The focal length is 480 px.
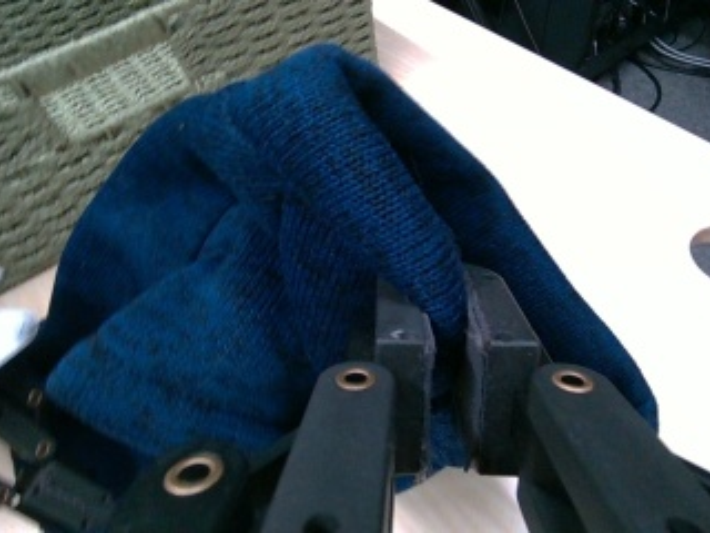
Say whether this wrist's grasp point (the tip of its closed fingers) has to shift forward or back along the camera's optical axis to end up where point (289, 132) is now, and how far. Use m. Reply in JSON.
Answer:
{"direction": "back", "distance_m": 0.020}

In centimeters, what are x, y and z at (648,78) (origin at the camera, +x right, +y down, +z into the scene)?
(92.4, -59.0, 144.7)

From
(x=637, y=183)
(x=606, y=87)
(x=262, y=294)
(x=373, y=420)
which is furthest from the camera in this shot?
(x=606, y=87)

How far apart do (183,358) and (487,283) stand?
8.0 centimetres

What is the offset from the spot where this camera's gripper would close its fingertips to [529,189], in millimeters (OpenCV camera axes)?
(106, -60, 219)

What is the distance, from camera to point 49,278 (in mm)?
336

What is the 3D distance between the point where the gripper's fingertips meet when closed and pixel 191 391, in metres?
0.064

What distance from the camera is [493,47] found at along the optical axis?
0.437 metres

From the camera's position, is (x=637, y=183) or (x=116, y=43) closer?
(x=116, y=43)

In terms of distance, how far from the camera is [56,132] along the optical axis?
11.63 inches

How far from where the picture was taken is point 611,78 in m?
1.467

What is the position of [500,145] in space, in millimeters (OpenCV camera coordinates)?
(111, -92, 360)

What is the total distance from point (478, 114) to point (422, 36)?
0.132 metres

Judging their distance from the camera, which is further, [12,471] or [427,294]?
[12,471]

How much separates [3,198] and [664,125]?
1.492ft

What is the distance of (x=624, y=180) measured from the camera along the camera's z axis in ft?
1.068

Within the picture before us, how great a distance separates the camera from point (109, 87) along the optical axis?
29.8 centimetres

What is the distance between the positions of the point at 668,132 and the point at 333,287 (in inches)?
14.24

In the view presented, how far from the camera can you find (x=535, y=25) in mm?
1370

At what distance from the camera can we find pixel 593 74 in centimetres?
139.0

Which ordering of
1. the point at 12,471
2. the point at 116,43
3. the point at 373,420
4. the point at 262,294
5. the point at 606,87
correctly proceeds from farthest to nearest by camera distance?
the point at 606,87 > the point at 116,43 > the point at 12,471 > the point at 262,294 > the point at 373,420

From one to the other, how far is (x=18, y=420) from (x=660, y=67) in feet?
5.991

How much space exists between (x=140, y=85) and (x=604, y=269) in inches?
12.14

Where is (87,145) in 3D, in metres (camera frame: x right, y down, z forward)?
(-0.165, -0.075, 0.310)

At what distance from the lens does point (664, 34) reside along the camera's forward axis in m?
1.500

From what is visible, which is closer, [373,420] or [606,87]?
[373,420]

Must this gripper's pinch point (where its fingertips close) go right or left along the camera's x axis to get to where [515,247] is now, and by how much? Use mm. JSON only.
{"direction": "right", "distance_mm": 20}
